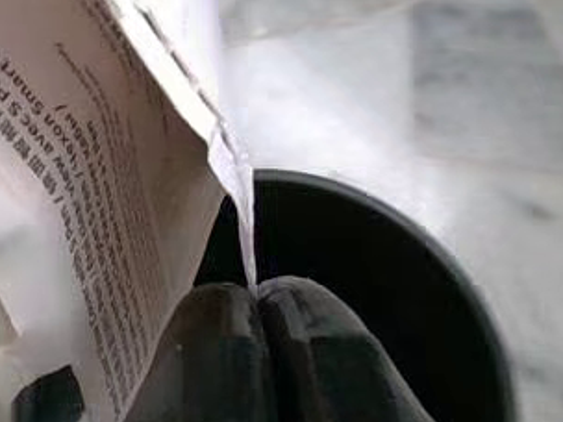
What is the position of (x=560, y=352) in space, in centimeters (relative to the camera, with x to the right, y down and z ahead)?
(27.8, 14.4, 78.3)

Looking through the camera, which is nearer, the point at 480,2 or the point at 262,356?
the point at 262,356

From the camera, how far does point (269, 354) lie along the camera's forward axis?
0.075 meters

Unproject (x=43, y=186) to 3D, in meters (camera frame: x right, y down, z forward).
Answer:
(-0.035, -0.004, 0.110)

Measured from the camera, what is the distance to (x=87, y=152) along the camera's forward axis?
0.115 m

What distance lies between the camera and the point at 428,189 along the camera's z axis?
836mm

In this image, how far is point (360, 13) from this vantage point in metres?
0.890

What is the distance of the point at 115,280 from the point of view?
121 millimetres

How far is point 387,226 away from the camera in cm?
43.8

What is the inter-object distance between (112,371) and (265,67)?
0.748 metres

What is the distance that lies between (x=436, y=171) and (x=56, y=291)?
2.502 ft

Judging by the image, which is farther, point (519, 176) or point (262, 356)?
point (519, 176)

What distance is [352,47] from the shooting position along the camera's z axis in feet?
2.873

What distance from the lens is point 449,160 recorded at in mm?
852

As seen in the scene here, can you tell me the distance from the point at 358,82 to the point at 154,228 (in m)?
0.759

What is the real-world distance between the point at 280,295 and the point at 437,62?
840 millimetres
